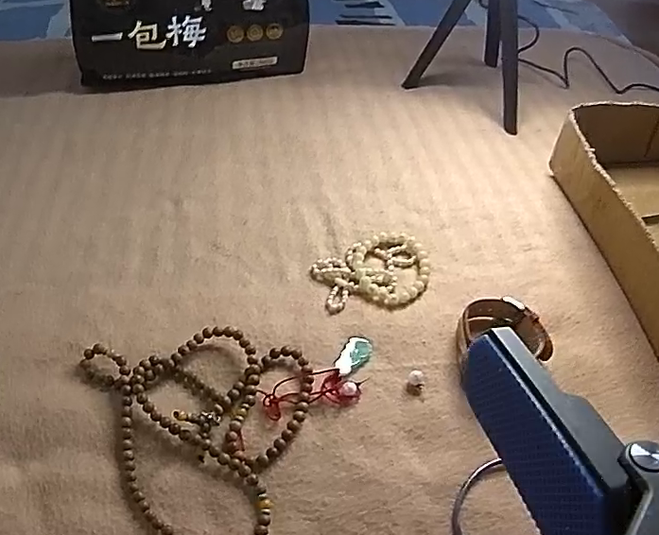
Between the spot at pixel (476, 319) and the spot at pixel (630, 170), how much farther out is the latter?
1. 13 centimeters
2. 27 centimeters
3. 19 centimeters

1.

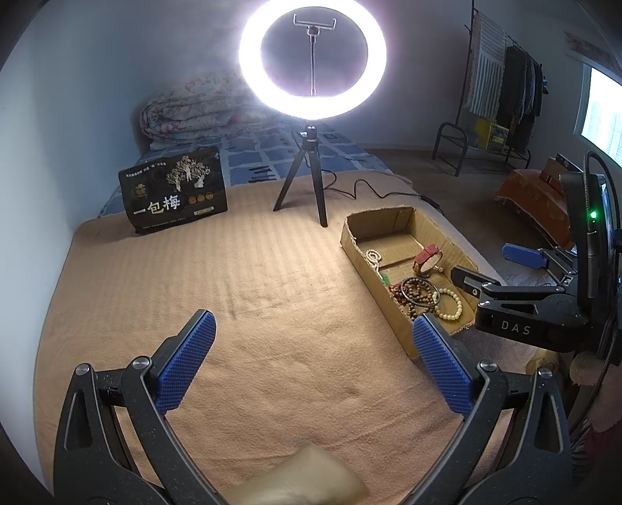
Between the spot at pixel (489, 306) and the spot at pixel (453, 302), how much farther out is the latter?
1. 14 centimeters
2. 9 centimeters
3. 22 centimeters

3.

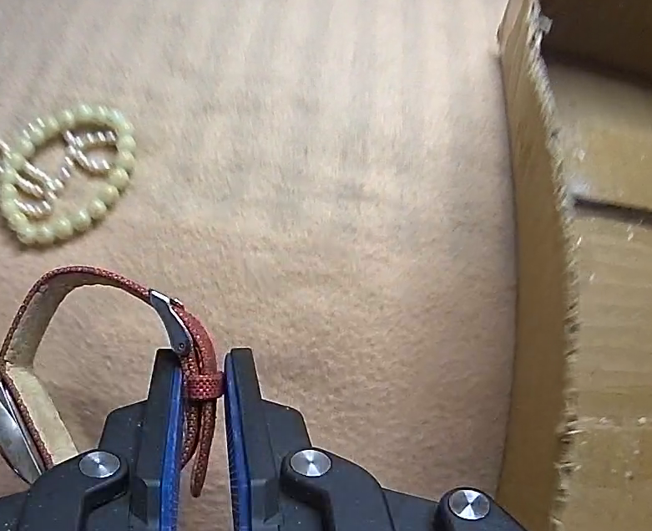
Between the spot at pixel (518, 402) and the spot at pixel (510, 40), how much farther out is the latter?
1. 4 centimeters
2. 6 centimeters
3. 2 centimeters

1.

